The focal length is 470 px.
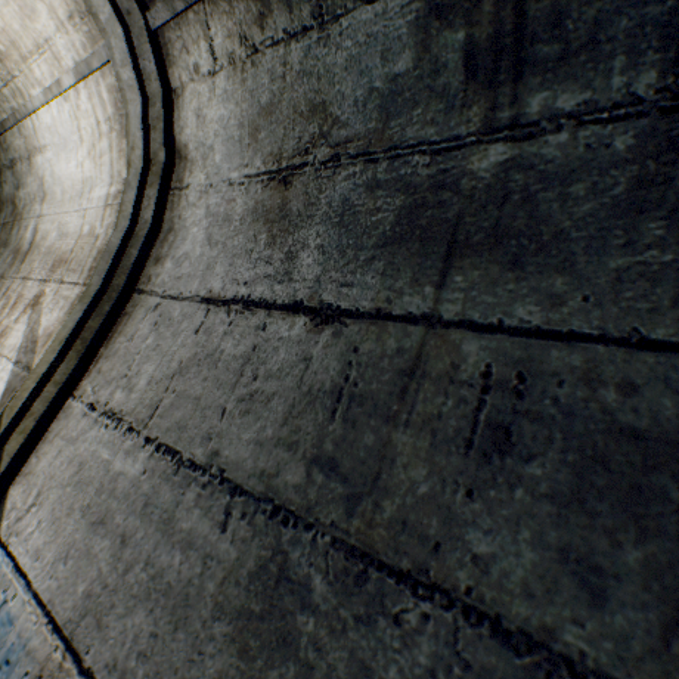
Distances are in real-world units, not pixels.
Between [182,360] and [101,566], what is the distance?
410mm

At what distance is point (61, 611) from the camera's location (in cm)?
89

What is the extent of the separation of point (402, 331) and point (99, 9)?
1.41m

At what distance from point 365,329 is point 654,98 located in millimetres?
518

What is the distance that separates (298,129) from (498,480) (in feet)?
2.82

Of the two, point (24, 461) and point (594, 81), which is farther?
point (24, 461)

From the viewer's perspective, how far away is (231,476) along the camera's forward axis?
2.71 feet

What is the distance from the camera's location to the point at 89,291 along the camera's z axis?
1.42 meters

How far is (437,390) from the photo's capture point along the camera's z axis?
0.68 meters

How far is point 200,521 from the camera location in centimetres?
81

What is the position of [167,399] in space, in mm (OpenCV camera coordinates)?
(-375, 125, 1041)

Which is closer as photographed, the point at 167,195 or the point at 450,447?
the point at 450,447

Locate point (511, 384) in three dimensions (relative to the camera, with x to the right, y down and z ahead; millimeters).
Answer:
(220, 54, 620)

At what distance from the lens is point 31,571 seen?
996 millimetres

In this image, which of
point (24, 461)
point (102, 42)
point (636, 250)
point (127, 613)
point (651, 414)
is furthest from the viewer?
point (102, 42)

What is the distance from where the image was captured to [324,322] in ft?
2.85

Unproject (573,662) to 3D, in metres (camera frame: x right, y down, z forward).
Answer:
(0.21, 0.29, 0.47)

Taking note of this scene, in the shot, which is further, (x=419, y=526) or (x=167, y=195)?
(x=167, y=195)

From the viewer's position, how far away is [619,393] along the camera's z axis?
545mm

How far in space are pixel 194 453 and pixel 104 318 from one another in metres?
0.65

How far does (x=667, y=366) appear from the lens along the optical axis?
529 mm

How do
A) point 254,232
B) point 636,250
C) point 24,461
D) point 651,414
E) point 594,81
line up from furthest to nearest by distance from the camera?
1. point 24,461
2. point 254,232
3. point 594,81
4. point 636,250
5. point 651,414

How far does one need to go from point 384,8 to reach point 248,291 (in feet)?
2.09
